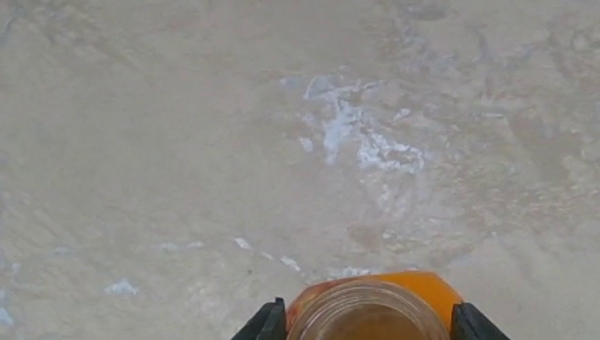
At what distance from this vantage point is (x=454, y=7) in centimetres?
29.9

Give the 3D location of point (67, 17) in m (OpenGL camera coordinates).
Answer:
(-0.112, 0.075, -0.313)

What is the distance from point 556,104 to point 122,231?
205 mm

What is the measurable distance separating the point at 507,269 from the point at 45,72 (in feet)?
0.76

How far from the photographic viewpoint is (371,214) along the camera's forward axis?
0.862 feet

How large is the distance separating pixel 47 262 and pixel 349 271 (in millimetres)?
126

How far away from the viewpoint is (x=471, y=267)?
250mm

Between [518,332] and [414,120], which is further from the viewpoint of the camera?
[414,120]

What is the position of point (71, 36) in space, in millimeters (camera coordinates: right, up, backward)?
(-109, 65, -308)

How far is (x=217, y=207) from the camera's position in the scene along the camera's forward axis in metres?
0.27

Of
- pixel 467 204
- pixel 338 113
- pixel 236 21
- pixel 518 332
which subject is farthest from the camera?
pixel 236 21

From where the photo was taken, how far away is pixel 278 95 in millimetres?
288

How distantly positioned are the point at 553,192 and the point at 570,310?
0.173ft

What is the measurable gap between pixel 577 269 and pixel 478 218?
47mm

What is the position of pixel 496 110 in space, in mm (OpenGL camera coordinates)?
(93, 28, -276)

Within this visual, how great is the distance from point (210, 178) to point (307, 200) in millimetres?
44

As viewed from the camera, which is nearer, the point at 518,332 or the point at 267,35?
the point at 518,332

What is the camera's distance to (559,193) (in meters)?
0.26

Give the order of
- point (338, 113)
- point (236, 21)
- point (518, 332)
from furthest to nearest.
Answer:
point (236, 21), point (338, 113), point (518, 332)

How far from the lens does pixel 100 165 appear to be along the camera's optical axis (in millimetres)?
281

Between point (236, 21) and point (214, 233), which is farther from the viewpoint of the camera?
point (236, 21)

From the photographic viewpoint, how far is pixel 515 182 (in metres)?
0.26

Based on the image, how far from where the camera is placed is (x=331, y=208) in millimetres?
265
